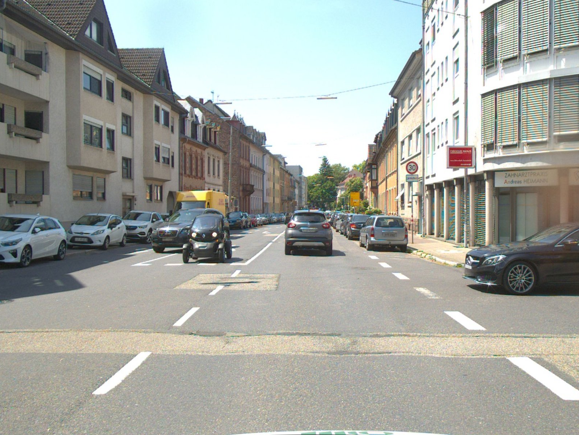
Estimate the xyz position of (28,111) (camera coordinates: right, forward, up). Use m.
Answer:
(-12.42, 28.47, 4.81)

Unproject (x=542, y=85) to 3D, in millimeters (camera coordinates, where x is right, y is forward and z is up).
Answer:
(7943, 17944, 3949)

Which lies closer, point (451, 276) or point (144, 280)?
point (144, 280)

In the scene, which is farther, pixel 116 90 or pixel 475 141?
pixel 116 90

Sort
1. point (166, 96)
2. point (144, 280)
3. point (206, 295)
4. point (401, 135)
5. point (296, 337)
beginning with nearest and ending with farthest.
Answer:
point (296, 337) → point (206, 295) → point (144, 280) → point (401, 135) → point (166, 96)

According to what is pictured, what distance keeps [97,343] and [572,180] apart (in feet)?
53.5

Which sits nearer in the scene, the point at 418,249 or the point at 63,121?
the point at 418,249

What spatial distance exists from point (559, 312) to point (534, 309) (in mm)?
461

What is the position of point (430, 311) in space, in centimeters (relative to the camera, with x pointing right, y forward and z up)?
(224, 922, -142)

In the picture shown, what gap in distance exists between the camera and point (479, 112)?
21091 millimetres

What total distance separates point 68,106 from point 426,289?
80.7 ft

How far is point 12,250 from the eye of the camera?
1709 cm

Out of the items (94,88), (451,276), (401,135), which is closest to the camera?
(451,276)

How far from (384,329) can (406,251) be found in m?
17.2

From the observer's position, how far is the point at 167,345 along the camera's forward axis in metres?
6.87

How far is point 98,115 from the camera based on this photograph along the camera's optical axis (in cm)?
3331

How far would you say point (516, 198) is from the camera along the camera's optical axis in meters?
20.1

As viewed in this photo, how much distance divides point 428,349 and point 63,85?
2831 cm

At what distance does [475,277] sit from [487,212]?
8855 millimetres

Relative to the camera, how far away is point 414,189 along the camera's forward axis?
121 ft

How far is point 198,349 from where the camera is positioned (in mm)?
6676

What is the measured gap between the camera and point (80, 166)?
31.1 meters

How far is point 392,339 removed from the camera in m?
7.23
